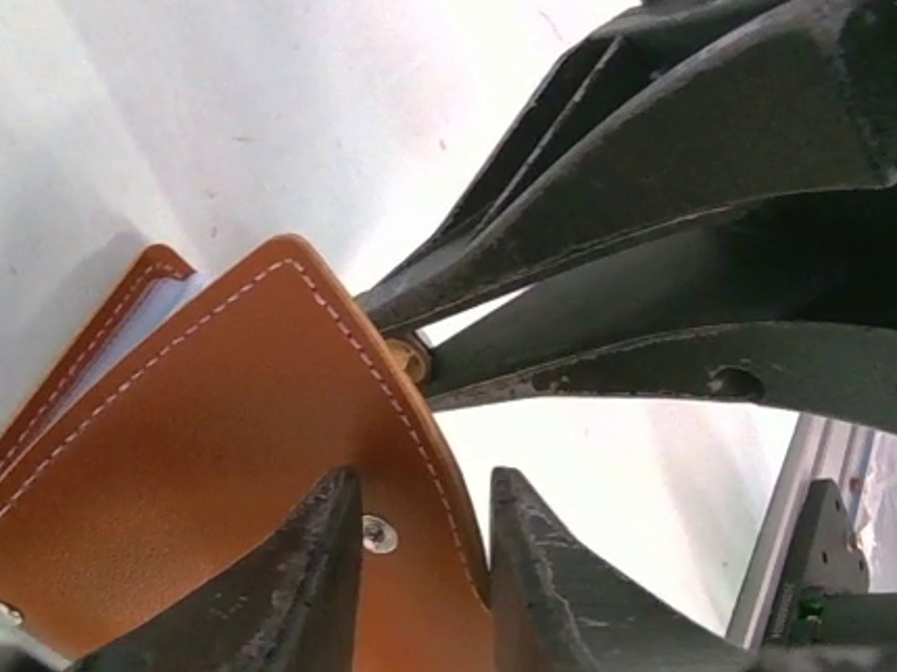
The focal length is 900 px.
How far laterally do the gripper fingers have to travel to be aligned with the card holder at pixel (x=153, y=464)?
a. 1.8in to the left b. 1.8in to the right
a
